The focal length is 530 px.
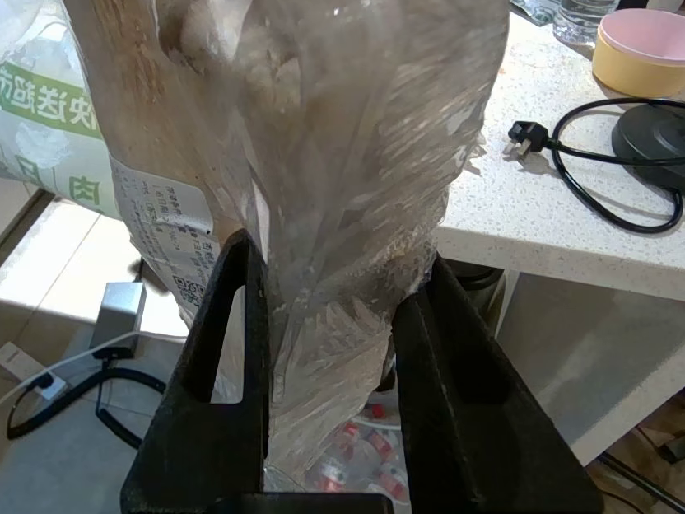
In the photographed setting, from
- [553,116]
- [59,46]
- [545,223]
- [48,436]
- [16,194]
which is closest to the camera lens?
[59,46]

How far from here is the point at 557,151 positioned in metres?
0.523

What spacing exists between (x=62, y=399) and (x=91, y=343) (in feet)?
0.465

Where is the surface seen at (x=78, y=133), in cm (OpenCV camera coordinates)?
(-18.5, -8.7, 35.2)

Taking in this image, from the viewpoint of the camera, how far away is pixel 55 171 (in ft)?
1.209

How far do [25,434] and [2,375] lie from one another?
173 millimetres

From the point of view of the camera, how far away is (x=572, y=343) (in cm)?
76.4

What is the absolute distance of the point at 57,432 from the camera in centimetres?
109.3

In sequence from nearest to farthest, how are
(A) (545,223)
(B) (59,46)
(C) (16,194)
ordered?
(B) (59,46)
(A) (545,223)
(C) (16,194)

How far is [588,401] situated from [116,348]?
0.996 m

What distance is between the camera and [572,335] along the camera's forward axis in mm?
770

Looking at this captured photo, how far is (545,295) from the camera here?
35.80 inches

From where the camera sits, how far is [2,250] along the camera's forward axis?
4.510ft

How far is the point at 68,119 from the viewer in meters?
0.347

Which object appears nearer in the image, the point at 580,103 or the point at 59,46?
the point at 59,46

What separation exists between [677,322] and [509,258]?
0.652ft

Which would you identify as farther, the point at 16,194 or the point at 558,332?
the point at 16,194

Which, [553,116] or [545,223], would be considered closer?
[545,223]

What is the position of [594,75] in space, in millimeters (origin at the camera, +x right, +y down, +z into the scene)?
(284, -208, 640)

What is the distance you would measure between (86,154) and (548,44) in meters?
0.574

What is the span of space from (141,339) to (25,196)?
1.849 feet

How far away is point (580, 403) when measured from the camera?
702 millimetres

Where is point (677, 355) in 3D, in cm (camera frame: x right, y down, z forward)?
(31.3, 9.3, 53.6)
